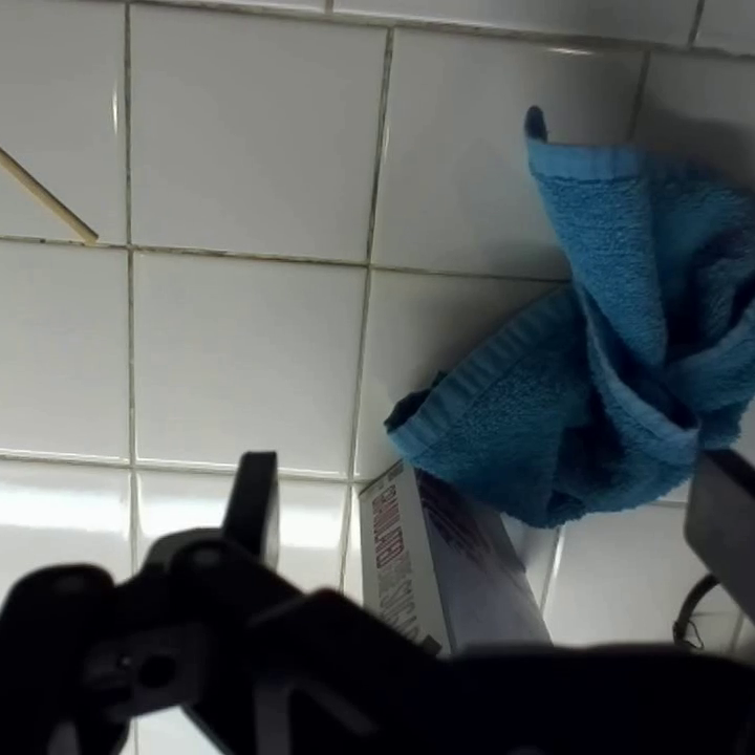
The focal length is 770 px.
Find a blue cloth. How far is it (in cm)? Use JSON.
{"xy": [633, 337], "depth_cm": 30.4}
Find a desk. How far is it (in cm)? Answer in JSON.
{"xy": [242, 356], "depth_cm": 37.4}
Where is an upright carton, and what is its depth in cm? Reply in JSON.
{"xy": [404, 556], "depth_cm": 29.8}
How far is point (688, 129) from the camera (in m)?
0.34
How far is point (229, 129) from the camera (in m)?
0.34
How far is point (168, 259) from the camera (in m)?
0.36
